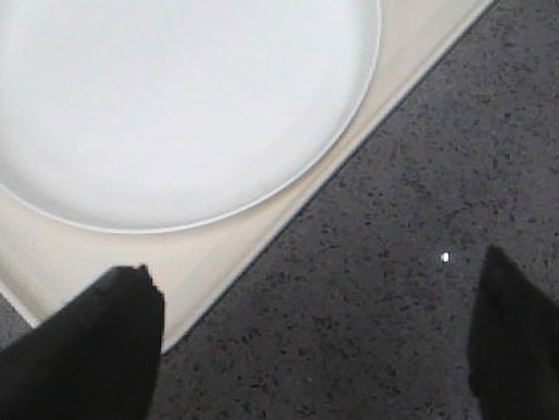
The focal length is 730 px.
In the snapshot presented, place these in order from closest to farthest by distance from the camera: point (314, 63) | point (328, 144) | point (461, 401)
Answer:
point (461, 401) < point (328, 144) < point (314, 63)

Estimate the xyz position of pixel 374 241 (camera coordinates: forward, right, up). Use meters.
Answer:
(0.285, 0.037, -0.012)

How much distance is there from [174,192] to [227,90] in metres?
0.050

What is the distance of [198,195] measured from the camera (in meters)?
0.296

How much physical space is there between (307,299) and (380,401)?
45 millimetres

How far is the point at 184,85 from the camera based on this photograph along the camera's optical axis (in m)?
0.315

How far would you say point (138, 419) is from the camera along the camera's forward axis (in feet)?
0.358

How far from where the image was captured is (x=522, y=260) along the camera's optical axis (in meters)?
0.276

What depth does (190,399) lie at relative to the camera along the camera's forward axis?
0.276m

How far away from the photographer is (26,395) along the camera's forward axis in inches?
3.16

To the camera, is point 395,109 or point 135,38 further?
point 135,38

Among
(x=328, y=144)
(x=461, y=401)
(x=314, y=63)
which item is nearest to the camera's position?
(x=461, y=401)

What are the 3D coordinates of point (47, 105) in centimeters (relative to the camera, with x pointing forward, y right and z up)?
(31.9, -10.0, 4.5)

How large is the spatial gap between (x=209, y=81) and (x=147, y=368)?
0.217 metres

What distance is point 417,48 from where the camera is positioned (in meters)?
0.308

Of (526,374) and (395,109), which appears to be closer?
(526,374)

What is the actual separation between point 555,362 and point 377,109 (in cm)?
21.8

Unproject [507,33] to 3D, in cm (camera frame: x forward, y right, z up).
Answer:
(30.7, 9.8, 7.6)

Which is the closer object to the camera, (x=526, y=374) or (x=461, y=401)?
(x=526, y=374)

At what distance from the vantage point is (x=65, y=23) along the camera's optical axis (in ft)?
1.091

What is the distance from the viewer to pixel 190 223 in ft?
0.924

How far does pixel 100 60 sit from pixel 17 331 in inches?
4.65

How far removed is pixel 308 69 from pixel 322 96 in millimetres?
15
